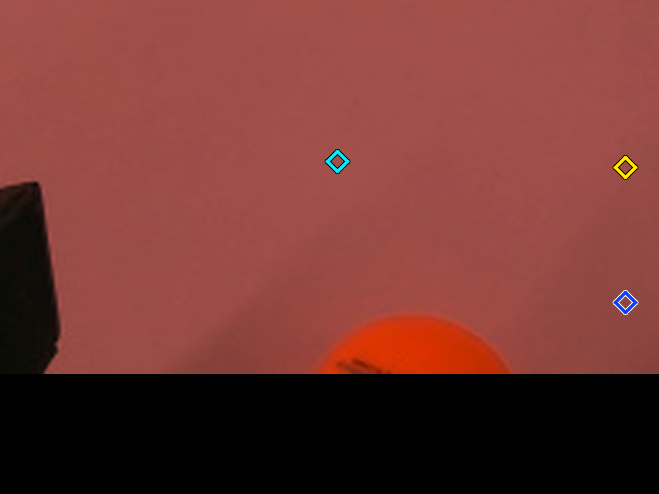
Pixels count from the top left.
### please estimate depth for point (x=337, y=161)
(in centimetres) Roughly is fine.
18 centimetres

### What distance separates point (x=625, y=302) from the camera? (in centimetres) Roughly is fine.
18 centimetres

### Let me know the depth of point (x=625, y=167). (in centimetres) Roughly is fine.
20 centimetres

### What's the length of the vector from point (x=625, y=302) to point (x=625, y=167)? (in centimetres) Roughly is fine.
4 centimetres

